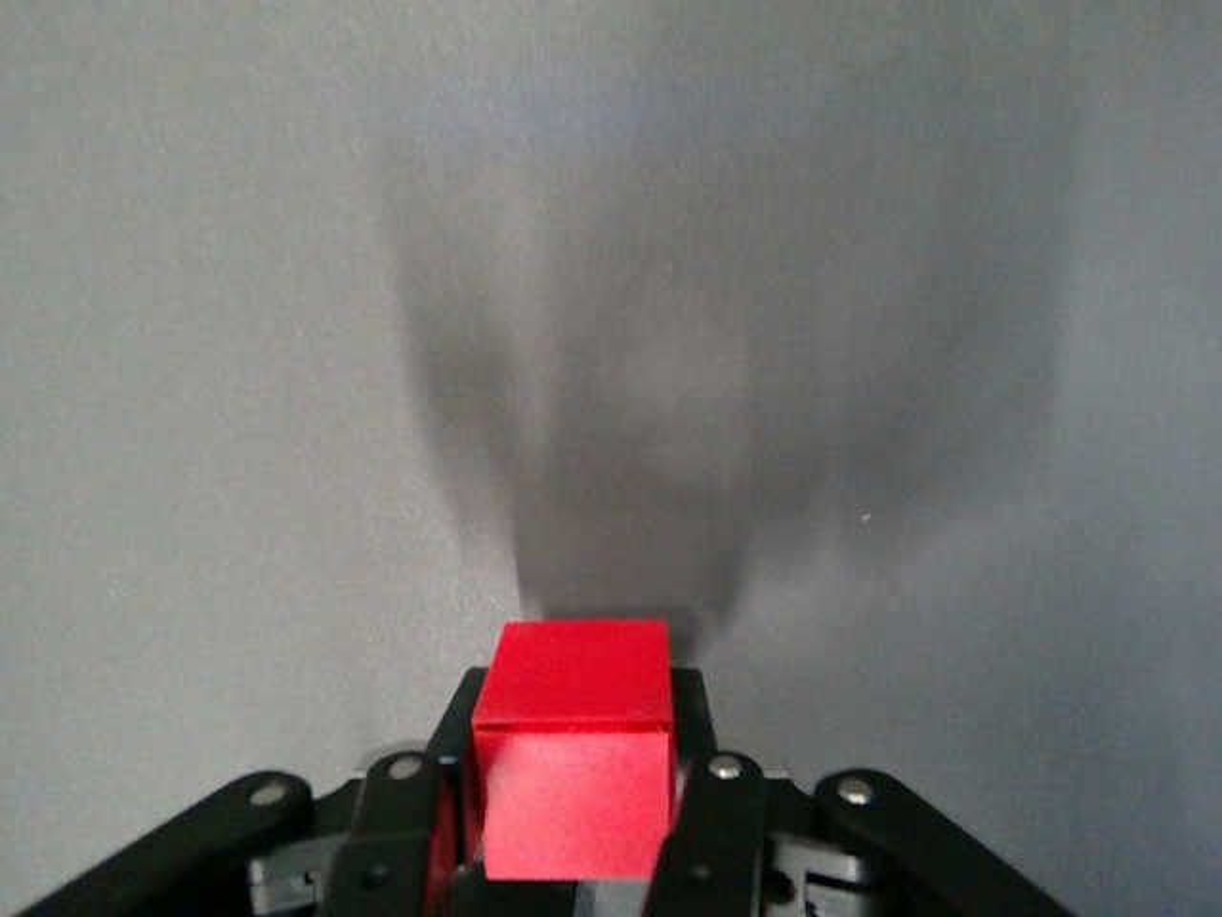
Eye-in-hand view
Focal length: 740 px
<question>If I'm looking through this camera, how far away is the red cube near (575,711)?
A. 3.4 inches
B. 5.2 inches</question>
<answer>B.</answer>
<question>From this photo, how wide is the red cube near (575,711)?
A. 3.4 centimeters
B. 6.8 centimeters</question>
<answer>A.</answer>
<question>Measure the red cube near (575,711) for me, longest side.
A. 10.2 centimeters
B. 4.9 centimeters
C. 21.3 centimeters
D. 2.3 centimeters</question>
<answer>B.</answer>
